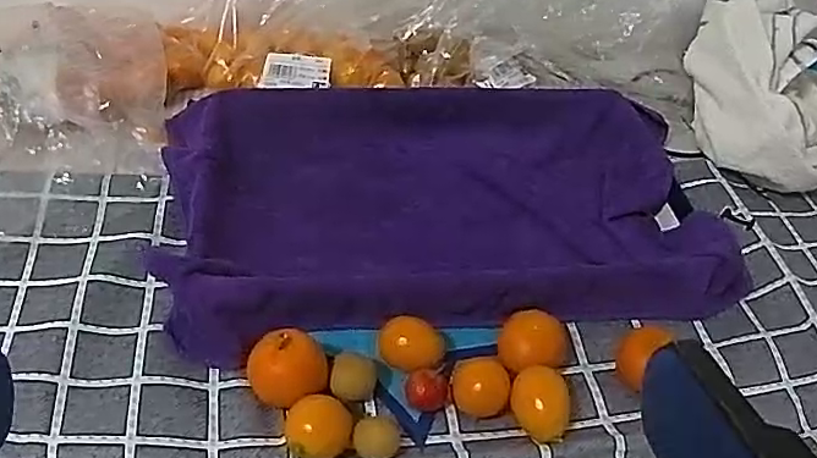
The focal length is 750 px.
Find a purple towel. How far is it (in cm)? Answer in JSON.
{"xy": [453, 205], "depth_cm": 51.9}
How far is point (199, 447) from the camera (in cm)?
35.6
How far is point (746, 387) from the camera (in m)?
0.377
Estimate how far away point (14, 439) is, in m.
0.350
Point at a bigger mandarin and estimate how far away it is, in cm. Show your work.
Pixel: (283, 364)
Edge pixels: (248, 383), (320, 349)
Size in the image = sqrt((320 - 248)^2 + (383 - 349)^2) = 80 px
Physical size ≈ 4.1 cm
Depth = focal length * physical size / size in the image = 750 * 4.1 / 80 = 38.4 cm
